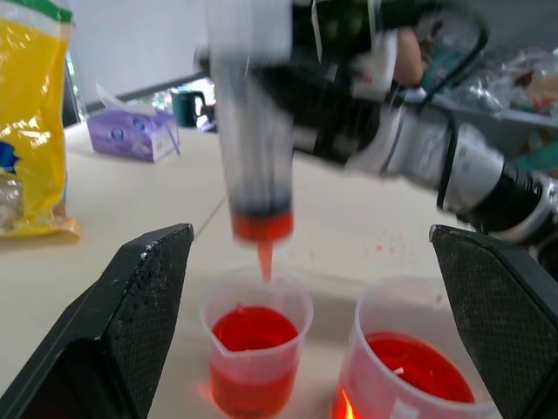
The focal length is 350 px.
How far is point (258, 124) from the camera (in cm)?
16.9
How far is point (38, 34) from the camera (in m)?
0.367
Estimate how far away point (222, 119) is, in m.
0.173
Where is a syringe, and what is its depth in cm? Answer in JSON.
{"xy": [250, 30], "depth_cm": 15.0}
